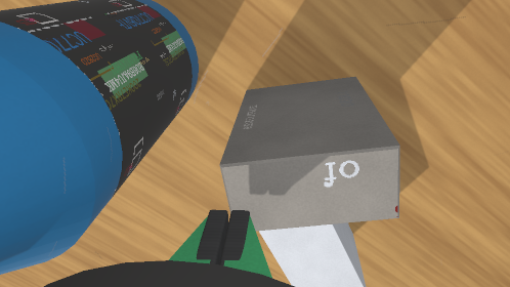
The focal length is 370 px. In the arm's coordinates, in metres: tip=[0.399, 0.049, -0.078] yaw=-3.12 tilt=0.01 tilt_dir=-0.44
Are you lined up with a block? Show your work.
Block: at (320, 261)
Going straight down, the gripper lands at: (236, 209)
Error right in the picture ≈ 0.036 m
Error up in the picture ≈ -0.057 m
Picture right, in the arm's axes = (cos(yaw), sin(yaw)) = (cos(-3.12), sin(-3.12)) = (-1.000, -0.022)
Picture up, in the arm's axes = (-sin(yaw), cos(yaw)) = (0.022, -1.000)
Move = error right × picture right + error up × picture up = 0.036 × (-1.000, -0.022) + (-0.057) × (0.022, -1.000) = (-0.037, 0.056) m
Goal = tip + move = (0.399, 0.049) + (-0.037, 0.056) = (0.362, 0.105) m
Distance to move = √((-0.037)² + 0.056²) = 0.067 m
Lined up (within 0.02 m)? 0.067 ≥ 0.02, so no
